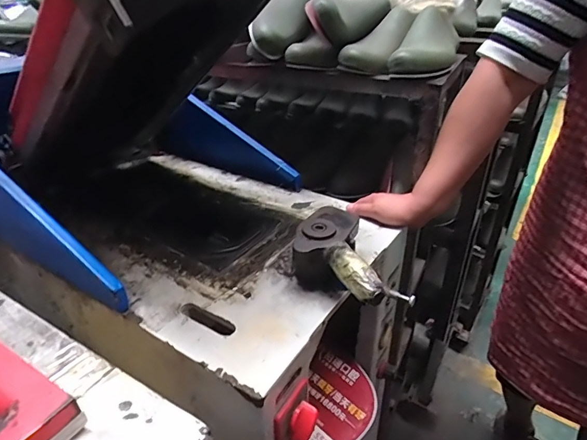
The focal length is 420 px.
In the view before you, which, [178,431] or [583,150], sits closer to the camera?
[178,431]

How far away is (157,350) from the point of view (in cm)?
48.5

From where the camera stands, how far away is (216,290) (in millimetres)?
537

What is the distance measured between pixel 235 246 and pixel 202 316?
140mm

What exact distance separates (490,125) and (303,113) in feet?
1.92

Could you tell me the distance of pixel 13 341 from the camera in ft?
1.55

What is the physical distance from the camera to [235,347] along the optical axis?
459mm

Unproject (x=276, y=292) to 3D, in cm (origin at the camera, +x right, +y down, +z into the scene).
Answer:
(-2.2, 9.4, 53.5)

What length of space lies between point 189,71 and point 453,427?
124.9 cm

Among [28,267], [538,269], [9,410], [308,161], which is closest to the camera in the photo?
[9,410]

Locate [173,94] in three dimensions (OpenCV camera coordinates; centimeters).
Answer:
(-20.9, -21.8, 72.8)

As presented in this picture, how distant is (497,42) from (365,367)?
1.865 feet

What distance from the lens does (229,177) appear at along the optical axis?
0.83 metres

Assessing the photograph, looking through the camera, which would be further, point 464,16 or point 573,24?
point 464,16

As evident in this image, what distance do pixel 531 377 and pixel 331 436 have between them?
393 mm

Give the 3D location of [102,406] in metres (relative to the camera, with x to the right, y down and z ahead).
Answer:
(-0.182, 0.178, 0.398)

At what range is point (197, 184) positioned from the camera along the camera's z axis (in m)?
0.81

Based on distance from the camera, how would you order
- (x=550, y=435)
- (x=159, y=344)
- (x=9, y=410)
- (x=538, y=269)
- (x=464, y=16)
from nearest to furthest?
1. (x=9, y=410)
2. (x=159, y=344)
3. (x=538, y=269)
4. (x=464, y=16)
5. (x=550, y=435)

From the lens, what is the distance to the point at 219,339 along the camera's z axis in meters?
0.47

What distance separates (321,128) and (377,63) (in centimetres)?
45.3

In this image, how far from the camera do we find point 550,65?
602mm

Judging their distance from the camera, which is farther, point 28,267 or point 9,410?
point 28,267

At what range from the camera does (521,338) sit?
772 mm
